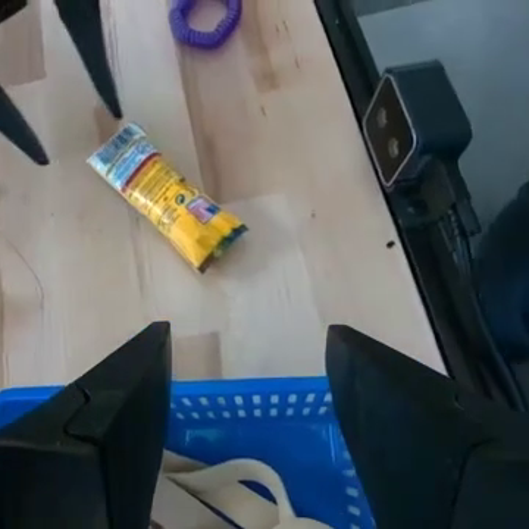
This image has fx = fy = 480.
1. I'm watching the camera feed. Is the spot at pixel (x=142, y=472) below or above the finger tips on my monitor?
In the picture, the spot at pixel (x=142, y=472) is below the finger tips.
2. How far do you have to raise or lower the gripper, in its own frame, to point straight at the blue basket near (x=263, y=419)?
It's 84 millimeters down.
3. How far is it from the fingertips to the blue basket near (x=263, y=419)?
I'd put it at 120 millimeters.
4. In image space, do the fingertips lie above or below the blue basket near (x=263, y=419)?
The fingertips appear above the blue basket near (x=263, y=419) in the camera image.
